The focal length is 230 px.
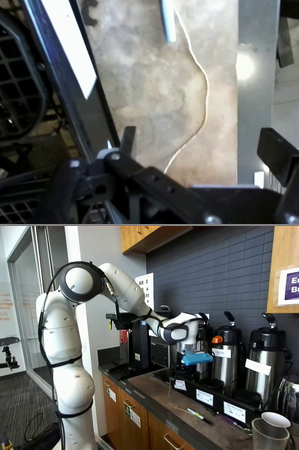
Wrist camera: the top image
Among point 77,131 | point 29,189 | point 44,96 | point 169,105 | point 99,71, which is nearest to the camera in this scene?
point 44,96

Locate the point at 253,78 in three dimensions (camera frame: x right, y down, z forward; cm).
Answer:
(13.1, -4.2, 28.3)

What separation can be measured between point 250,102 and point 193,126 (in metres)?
0.080

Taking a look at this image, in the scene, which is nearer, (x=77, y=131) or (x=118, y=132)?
(x=77, y=131)

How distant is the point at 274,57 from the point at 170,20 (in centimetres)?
13.5

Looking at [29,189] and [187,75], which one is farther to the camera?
[187,75]

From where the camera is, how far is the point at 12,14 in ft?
0.505

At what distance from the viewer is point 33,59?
0.512 feet

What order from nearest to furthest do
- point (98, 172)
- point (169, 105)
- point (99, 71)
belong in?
1. point (98, 172)
2. point (99, 71)
3. point (169, 105)

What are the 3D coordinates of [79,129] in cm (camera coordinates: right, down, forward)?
(-5.7, 1.5, 18.9)

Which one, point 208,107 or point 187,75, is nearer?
point 187,75

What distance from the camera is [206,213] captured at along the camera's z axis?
70mm

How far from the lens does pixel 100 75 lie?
276 millimetres

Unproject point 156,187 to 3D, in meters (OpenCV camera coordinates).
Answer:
(0.003, 0.028, 0.086)

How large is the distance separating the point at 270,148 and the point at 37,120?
0.539ft

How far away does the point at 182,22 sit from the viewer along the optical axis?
25.0cm

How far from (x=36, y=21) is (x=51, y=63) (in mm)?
27

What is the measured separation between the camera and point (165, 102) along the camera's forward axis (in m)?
0.295

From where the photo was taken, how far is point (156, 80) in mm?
281

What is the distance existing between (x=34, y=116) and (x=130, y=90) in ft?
0.431

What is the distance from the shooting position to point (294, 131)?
55.57 inches

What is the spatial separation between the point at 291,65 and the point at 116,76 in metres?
1.246

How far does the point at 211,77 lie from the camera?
28.0cm
